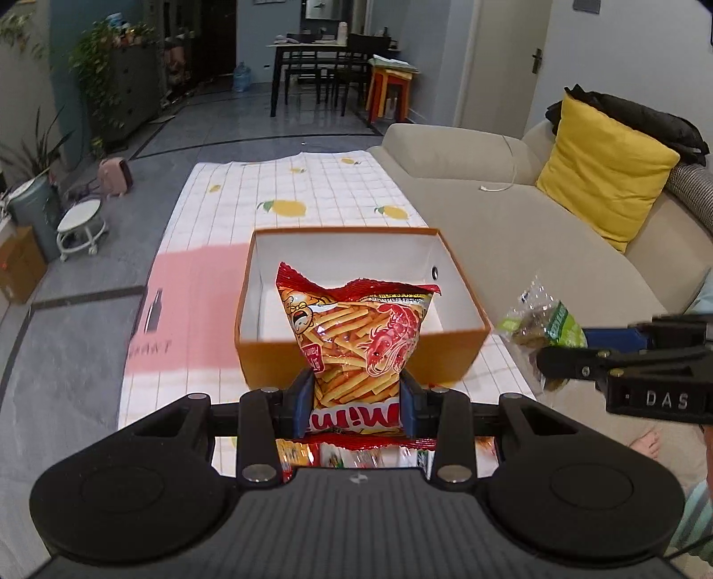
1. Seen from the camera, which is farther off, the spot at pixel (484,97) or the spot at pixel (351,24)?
The spot at pixel (351,24)
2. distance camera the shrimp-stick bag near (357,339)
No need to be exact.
14 cm
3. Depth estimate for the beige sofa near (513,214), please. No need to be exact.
83 cm
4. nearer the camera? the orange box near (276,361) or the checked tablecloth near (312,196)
The orange box
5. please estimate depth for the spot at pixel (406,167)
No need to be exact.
102 cm
